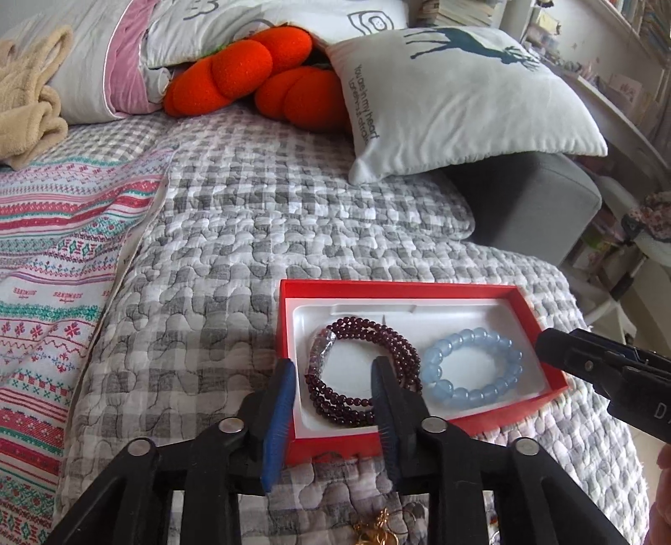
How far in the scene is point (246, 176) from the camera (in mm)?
378

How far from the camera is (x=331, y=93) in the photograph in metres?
0.47

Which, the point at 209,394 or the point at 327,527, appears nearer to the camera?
the point at 327,527

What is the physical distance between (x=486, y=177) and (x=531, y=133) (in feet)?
0.34

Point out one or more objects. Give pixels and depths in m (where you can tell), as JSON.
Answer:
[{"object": "grey checked quilt", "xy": [218, 268], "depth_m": 0.243}, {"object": "red box", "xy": [369, 289], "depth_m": 0.191}, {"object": "white deer pillow", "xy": [461, 105], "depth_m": 0.333}, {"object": "striped patterned blanket", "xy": [55, 260]}, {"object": "dark red bead bracelet", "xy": [403, 348]}, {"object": "pale blue bead bracelet", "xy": [474, 369]}]

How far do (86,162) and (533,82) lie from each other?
722mm

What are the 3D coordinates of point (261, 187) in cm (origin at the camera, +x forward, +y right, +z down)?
(36.8, -9.4, -11.8)

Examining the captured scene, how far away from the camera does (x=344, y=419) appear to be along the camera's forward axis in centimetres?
14.3

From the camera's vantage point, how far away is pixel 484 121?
0.33 m

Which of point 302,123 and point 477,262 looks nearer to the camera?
point 477,262

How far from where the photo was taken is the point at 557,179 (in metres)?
0.33

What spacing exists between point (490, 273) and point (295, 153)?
13.51 inches

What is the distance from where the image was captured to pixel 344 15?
53.2 centimetres

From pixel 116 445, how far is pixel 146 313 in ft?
0.34

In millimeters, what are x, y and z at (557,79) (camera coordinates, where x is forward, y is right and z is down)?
(315, 348, -318)

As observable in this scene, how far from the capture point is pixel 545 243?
0.40 m

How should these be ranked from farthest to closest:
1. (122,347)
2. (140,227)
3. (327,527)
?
(140,227)
(122,347)
(327,527)

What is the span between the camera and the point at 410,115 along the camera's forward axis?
1.154ft
